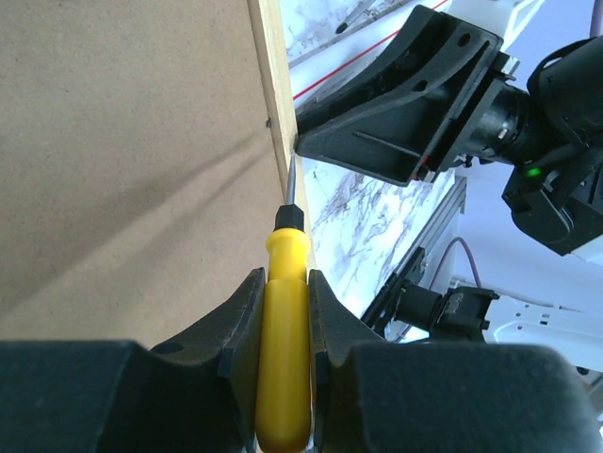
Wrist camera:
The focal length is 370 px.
Estimate the distance from the camera to the spot at pixel 260,148.
Options: 21.8 centimetres | 2.3 centimetres | 10.3 centimetres | 4.9 centimetres
Answer: 21.8 centimetres
The spot at pixel 443,290: more than 40 centimetres from the lens or not?
Options: Yes | No
Answer: Yes
Depth reading at the spot at pixel 171,290?
Options: 7.0 centimetres | 19.5 centimetres | 11.7 centimetres
Answer: 19.5 centimetres
What depth does the camera see the spot at pixel 466,209 at?
Options: 162.1 centimetres | 694.9 centimetres | 335.6 centimetres | 78.3 centimetres
Answer: 78.3 centimetres
How much is the distance from the spot at pixel 176,315 to the spot at pixel 489,60?
Options: 13.1 centimetres | 7.4 centimetres | 23.0 centimetres | 40.4 centimetres
Answer: 23.0 centimetres
How distant is the spot at pixel 171,290 from the spot at pixel 260,148?
Options: 18.8 centimetres | 9.4 centimetres
Answer: 9.4 centimetres
hey which is further back, the spot at pixel 176,315 or the spot at pixel 503,218
Options: the spot at pixel 176,315 | the spot at pixel 503,218
Answer: the spot at pixel 503,218
